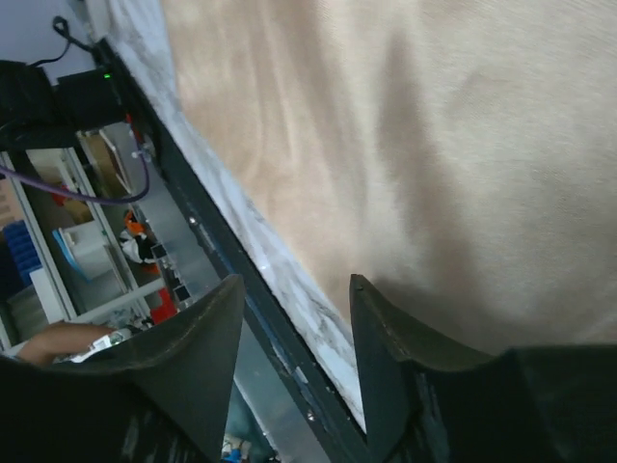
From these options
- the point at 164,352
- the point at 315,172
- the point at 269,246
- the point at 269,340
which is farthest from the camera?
the point at 269,340

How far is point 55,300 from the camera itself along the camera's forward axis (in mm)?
1900

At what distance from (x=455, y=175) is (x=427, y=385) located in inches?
2.72

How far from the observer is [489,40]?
81mm

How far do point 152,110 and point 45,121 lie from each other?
0.371ft

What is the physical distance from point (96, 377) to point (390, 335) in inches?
2.34

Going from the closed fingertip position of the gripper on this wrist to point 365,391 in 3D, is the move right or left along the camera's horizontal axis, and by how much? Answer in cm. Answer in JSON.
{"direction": "right", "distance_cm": 2.2}

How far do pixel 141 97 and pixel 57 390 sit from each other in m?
0.423

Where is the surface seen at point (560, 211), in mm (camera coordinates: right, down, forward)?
(56, -5, 84)

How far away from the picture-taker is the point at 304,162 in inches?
6.73

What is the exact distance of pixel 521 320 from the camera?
107mm

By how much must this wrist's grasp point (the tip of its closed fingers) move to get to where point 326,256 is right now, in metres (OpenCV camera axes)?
(0.014, -0.008, 0.045)

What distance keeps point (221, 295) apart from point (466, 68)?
0.091 meters

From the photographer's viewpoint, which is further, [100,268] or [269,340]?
[100,268]

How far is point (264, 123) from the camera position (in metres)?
0.185

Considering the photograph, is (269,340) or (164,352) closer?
(164,352)

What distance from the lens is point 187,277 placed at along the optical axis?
2.421ft

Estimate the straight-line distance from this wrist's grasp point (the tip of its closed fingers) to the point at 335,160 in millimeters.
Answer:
51

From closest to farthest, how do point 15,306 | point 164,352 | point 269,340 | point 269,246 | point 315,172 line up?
point 164,352 → point 315,172 → point 269,246 → point 269,340 → point 15,306

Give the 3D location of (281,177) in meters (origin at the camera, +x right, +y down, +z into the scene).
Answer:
(-0.015, -0.029, 0.196)

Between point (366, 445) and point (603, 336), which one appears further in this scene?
point (366, 445)

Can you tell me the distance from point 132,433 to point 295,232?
0.158m

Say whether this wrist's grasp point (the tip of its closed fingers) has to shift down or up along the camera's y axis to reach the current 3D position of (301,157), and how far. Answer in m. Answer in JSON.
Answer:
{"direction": "up", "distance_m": 0.054}

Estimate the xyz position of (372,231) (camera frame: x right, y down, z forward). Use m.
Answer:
(0.024, -0.001, 0.149)

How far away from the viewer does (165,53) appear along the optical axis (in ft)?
0.895

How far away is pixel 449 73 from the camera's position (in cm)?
9.2

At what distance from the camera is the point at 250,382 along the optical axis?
61.9 cm
